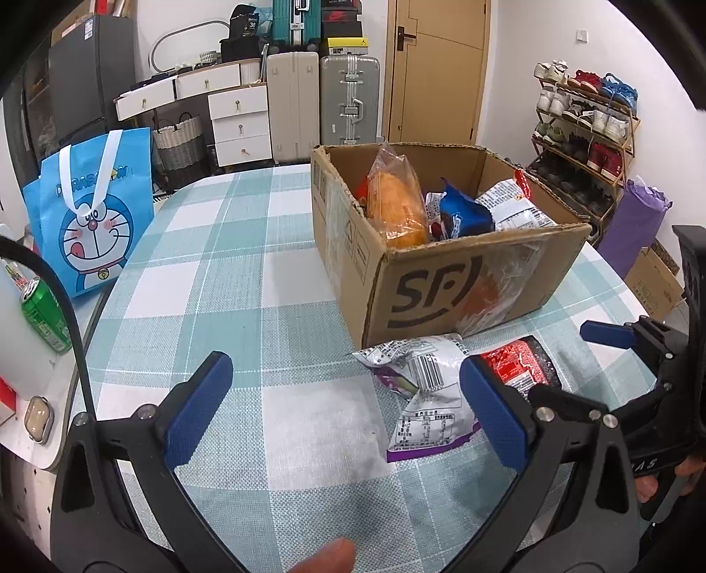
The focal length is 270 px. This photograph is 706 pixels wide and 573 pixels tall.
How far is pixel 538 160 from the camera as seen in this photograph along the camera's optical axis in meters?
1.665

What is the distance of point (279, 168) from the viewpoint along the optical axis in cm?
57.5

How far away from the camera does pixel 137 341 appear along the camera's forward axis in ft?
0.726

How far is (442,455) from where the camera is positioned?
0.538ft

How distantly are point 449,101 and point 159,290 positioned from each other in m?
2.696

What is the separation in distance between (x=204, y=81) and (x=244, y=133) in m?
0.531

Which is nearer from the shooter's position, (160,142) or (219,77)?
(219,77)

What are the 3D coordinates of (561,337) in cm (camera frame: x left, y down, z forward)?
(-25.1, 7.1, 23.7)

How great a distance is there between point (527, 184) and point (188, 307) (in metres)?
0.401

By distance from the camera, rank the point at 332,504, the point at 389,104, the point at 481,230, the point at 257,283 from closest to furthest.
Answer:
1. the point at 332,504
2. the point at 481,230
3. the point at 257,283
4. the point at 389,104

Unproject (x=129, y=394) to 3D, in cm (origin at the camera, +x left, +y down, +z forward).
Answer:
(20.3, 11.1, 17.6)

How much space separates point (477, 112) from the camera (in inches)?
82.96

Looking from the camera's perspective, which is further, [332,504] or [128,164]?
[128,164]

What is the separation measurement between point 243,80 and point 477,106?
6.997 feet

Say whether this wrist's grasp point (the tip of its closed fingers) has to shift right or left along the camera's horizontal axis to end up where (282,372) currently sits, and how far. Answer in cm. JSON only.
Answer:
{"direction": "left", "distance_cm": 5.5}

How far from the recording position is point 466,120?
2161 mm

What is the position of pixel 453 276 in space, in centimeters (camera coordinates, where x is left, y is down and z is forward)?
(-7.1, 0.0, 16.9)

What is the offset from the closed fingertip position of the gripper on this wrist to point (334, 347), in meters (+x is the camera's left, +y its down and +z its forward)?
(0.010, 0.030, 0.113)

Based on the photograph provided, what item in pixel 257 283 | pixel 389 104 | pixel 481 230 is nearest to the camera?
pixel 481 230

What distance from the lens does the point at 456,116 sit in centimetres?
213.5

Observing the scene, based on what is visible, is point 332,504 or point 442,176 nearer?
point 332,504

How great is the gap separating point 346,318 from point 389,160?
154 mm

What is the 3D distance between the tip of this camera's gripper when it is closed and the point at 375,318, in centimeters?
5.4

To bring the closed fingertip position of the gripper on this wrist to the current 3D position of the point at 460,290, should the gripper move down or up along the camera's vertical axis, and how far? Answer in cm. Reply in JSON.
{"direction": "up", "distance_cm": 2.5}

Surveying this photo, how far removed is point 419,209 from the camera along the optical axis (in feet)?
0.649

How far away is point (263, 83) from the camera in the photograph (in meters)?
1.444

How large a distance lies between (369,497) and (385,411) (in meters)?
0.073
